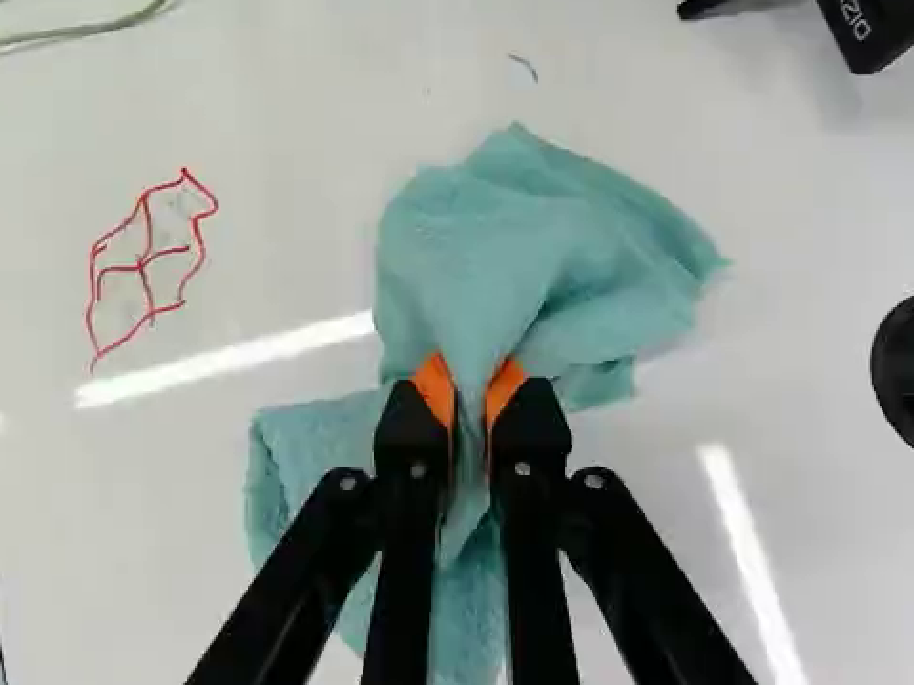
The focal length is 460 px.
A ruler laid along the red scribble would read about 10.1 centimeters.
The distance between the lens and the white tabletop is 22.1 centimeters.
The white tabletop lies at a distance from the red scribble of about 15.6 centimeters.
